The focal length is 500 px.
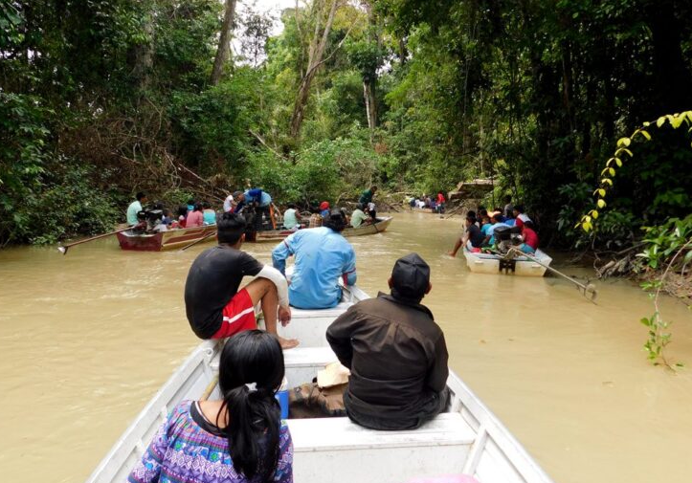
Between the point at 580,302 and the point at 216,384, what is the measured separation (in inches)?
238

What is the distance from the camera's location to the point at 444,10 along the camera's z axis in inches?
424

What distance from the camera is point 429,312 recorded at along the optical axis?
2498mm

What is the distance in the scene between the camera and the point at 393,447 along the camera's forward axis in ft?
7.82

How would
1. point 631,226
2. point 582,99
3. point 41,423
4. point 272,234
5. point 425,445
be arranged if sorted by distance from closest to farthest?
1. point 425,445
2. point 41,423
3. point 631,226
4. point 582,99
5. point 272,234

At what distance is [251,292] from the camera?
147 inches

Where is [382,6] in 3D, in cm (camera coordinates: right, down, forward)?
(81, -523, 1110)

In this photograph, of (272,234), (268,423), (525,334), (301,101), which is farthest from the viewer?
(301,101)

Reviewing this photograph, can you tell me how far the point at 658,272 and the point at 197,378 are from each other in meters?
7.69

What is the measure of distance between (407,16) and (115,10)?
6.53m

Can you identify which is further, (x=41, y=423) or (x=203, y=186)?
(x=203, y=186)

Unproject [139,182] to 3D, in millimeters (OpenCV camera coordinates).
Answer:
(-6017, -1726, 14487)

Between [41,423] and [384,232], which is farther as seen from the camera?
[384,232]

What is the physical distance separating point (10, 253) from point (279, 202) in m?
8.55

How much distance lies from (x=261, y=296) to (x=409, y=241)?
10.4 meters

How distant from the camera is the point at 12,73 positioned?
9215mm

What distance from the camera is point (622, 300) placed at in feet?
24.0

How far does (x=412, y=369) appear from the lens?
2.43 metres

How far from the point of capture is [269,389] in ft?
4.95

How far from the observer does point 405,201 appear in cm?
2714

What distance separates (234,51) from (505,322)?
19.6 meters

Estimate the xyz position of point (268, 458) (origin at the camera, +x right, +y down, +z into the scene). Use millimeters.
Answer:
(-228, 639, 1471)

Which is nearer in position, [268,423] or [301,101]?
[268,423]
